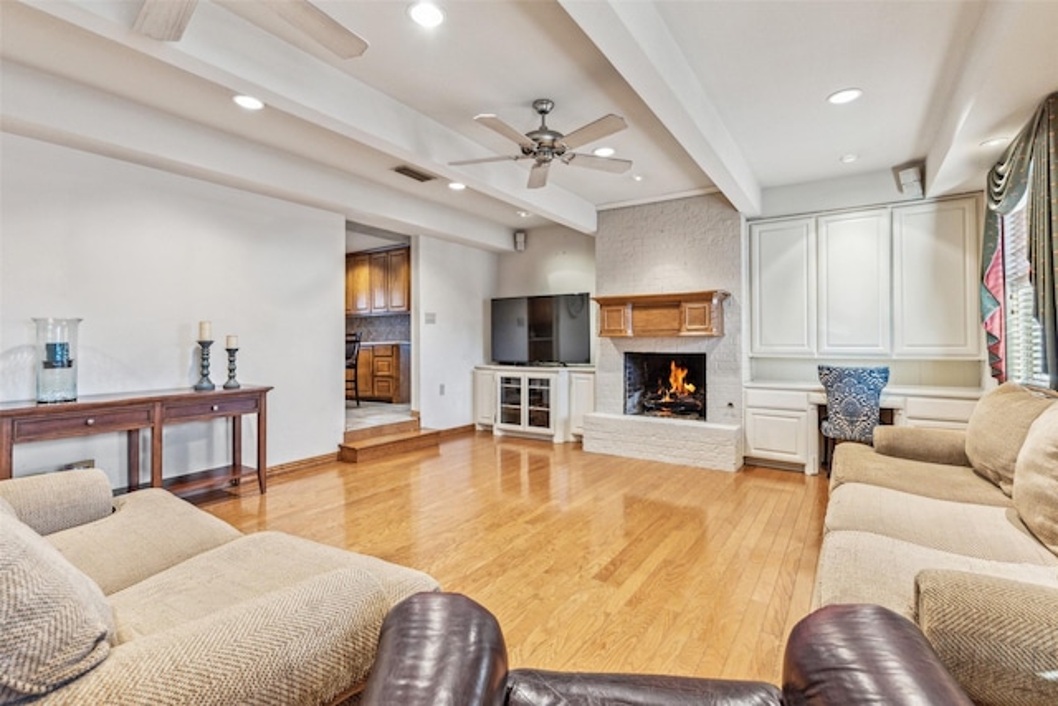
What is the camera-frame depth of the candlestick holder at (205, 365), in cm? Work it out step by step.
Opposite edges: (204, 340), (204, 390)
Actual span across the view ~ 36.9 cm
Span in pixels = 390 - 340 = 50 px
Focal length ~ 520 px
Distance from the camera = focal length * actual span / span in pixels = 520 * 36.9 / 50 = 383.8 cm
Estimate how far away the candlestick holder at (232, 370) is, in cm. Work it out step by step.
Opposite edges: (231, 347), (231, 389)
Actual span across the view ~ 31.4 cm
Span in pixels = 389 - 347 = 42 px
Distance from the camera = focal length * actual span / span in pixels = 520 * 31.4 / 42 = 388.8 cm
